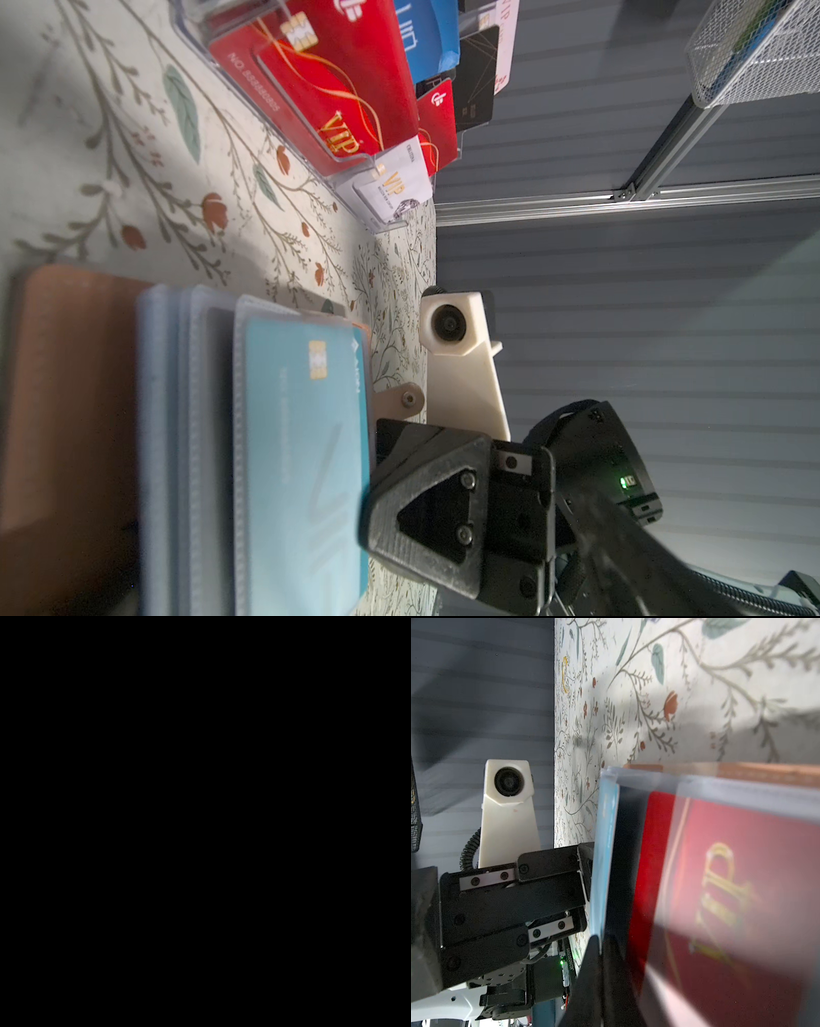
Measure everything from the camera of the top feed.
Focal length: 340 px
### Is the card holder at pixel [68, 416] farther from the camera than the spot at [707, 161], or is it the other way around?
spot at [707, 161]

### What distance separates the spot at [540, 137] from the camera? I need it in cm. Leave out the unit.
63.4

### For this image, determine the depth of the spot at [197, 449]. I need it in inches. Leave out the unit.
3.2

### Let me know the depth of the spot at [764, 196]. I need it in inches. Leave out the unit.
29.2

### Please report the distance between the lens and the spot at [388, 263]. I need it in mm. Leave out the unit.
347

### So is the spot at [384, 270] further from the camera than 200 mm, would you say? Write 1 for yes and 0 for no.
1

